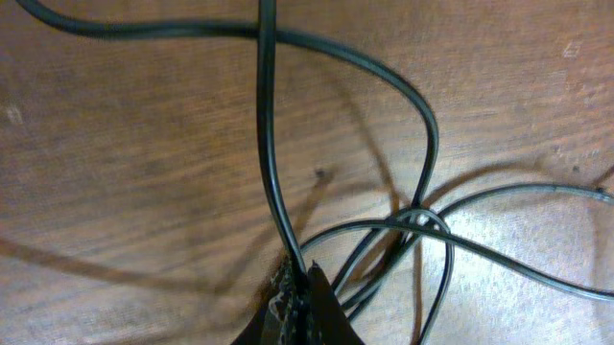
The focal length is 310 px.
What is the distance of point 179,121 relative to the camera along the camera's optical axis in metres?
0.108

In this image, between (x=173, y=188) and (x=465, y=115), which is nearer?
(x=173, y=188)

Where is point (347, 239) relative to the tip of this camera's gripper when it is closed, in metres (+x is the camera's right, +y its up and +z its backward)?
(0.018, 0.005, -0.038)

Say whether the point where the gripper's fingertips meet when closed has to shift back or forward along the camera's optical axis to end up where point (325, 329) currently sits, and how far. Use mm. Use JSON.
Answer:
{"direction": "back", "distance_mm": 35}

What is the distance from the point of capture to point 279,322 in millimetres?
62

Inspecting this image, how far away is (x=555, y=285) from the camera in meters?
0.172

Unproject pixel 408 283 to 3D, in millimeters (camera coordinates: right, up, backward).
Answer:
(48, -52, -147)

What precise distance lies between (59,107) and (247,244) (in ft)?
0.256

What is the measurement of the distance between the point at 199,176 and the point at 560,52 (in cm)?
17.1

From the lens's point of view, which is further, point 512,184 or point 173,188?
point 512,184

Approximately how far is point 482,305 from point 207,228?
5.74 inches

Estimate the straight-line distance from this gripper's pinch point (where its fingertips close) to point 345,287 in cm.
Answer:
5.0

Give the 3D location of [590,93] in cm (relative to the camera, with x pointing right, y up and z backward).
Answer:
(14.1, 4.0, -15.4)

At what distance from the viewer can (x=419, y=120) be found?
0.432 feet

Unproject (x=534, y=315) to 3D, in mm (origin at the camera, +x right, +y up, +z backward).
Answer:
(129, -81, -175)

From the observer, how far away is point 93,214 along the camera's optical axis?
0.106 meters

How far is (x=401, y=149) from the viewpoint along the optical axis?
0.434 ft

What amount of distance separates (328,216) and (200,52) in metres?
0.078

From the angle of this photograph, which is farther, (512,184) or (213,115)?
(512,184)

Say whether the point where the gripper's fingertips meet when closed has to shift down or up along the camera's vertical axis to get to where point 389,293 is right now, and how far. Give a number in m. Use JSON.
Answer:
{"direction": "down", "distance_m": 0.023}

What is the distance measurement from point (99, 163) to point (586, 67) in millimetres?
216

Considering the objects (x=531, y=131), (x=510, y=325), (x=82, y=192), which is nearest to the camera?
(x=82, y=192)

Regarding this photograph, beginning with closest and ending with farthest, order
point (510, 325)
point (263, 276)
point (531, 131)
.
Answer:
point (263, 276), point (531, 131), point (510, 325)

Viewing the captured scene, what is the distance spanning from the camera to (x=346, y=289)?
13.8cm

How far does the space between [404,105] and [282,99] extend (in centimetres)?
5.1

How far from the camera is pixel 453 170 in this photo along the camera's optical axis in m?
0.141

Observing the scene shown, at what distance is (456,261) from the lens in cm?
15.2
